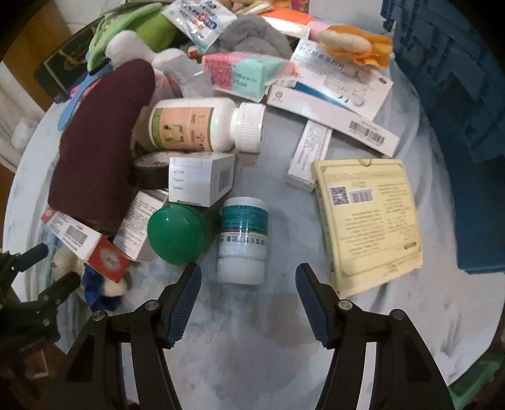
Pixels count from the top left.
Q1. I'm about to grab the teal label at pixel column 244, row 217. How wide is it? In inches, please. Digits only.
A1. 0.7

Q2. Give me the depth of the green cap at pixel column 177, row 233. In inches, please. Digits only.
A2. 4.3

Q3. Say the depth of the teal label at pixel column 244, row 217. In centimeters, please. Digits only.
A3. 12.7

